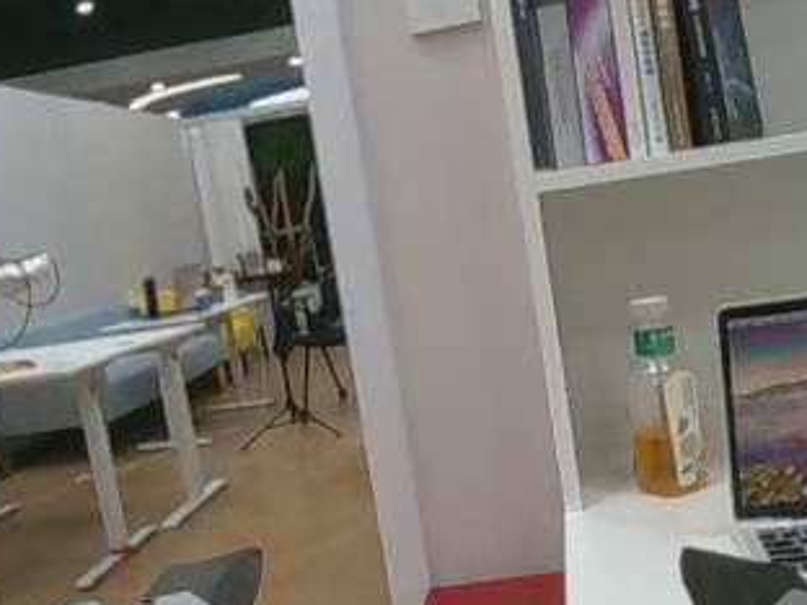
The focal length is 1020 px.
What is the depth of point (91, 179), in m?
6.026
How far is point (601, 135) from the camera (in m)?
1.049
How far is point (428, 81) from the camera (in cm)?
124.1
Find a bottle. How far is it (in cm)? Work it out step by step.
Pixel: (663, 402)
Endpoints: (655, 297), (671, 496)
Size in the image = √((671 − 655)² + (496 − 297)²) = 200 px
Actual size ≈ 20.9 cm
Distance from the camera = focal length × actual size / size in the image = 1020 × 20.9 / 200 = 106.6 cm
